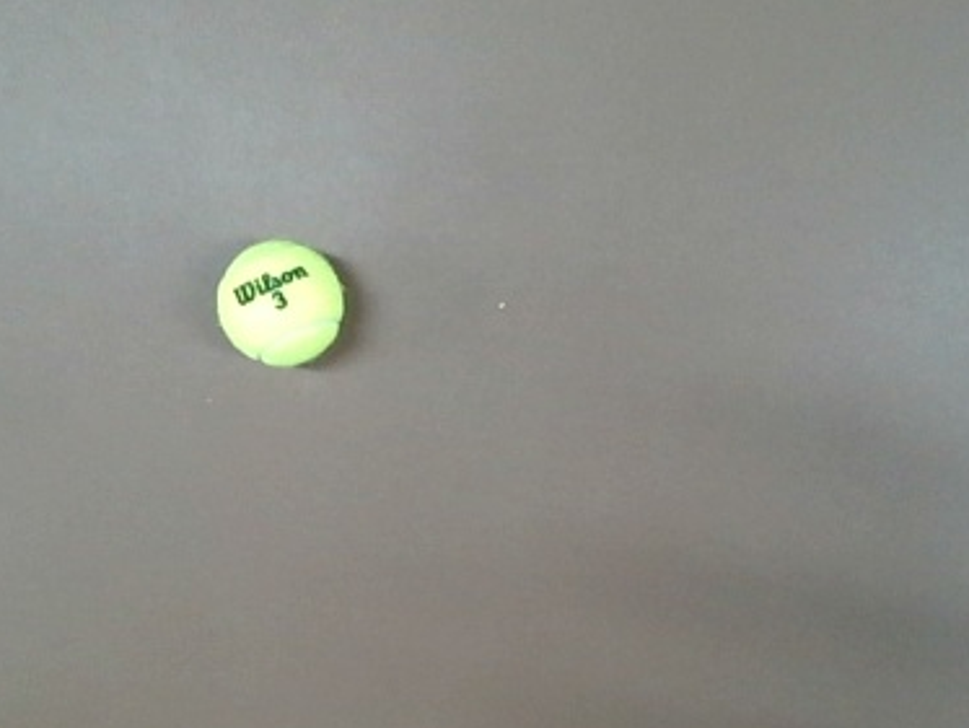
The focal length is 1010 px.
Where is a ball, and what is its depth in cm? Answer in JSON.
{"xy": [281, 288], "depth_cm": 53.2}
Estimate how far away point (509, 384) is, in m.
0.59
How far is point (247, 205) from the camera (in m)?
0.58
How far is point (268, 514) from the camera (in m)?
0.62
